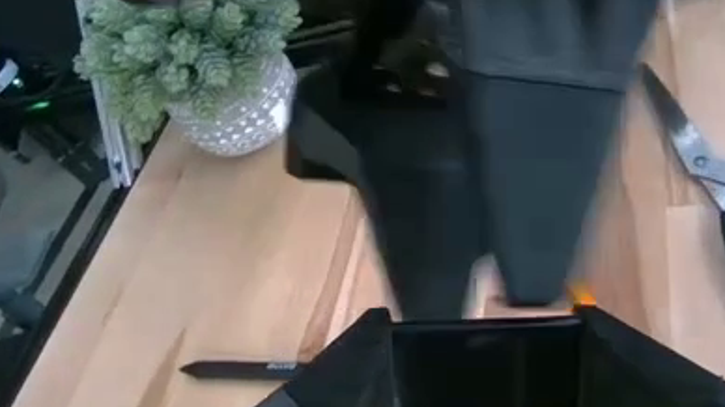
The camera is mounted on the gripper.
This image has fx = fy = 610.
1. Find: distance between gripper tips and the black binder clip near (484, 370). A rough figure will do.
1 centimetre
